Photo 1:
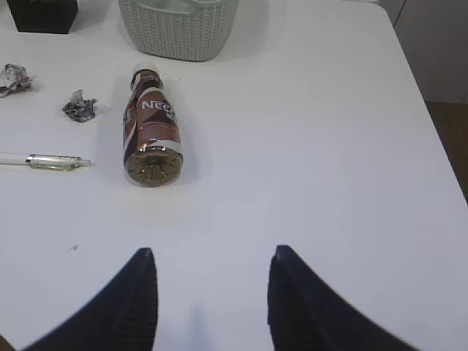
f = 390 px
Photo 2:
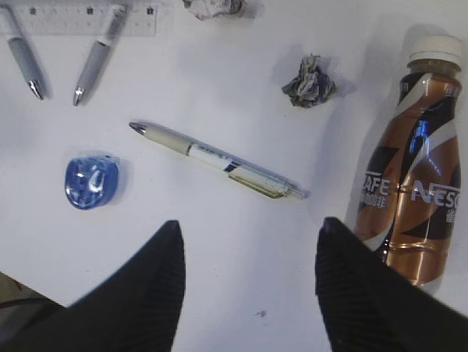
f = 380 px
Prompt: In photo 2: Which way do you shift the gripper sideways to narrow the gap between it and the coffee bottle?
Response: right

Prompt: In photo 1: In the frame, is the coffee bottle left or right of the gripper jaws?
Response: left

